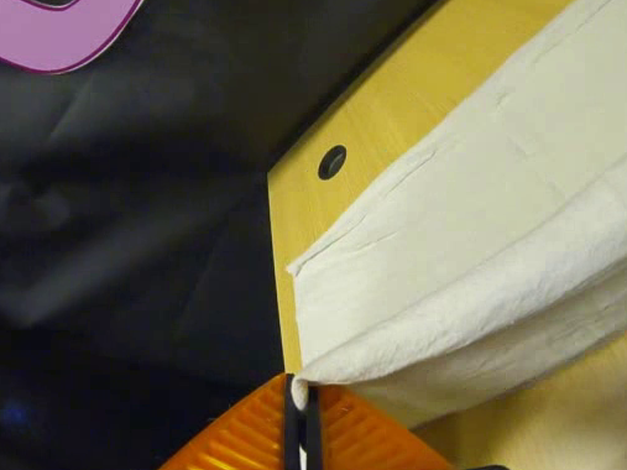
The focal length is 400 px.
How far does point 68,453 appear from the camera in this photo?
0.43 meters

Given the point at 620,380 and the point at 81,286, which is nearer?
the point at 620,380

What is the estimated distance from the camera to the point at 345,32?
464 mm

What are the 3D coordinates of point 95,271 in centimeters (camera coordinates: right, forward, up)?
(-35.9, 58.3, -7.4)

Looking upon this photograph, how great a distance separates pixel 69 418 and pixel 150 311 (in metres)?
0.27

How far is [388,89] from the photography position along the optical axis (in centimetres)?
47.7

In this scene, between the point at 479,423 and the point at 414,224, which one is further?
the point at 414,224

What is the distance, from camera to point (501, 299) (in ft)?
0.40

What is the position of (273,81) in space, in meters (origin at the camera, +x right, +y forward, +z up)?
(-0.053, 0.497, 0.236)

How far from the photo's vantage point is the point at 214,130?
0.53 metres

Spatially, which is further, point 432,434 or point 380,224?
point 380,224

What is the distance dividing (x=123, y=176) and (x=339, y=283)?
14.40 inches

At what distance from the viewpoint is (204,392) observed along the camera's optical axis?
0.71 meters

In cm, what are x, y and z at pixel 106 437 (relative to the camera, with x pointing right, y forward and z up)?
(-33.5, 50.9, -38.6)

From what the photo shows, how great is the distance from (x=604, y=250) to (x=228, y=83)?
486mm

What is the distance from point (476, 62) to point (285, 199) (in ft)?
1.10

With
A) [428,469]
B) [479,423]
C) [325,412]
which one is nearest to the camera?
[428,469]

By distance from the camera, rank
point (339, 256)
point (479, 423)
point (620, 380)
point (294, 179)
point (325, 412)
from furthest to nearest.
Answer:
point (294, 179) → point (339, 256) → point (479, 423) → point (620, 380) → point (325, 412)

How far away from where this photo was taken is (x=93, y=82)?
1.355 feet

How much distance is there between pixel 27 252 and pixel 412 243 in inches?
22.67

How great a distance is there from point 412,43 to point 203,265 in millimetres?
523

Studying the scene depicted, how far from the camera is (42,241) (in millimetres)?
523

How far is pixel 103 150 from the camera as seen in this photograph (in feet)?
1.60
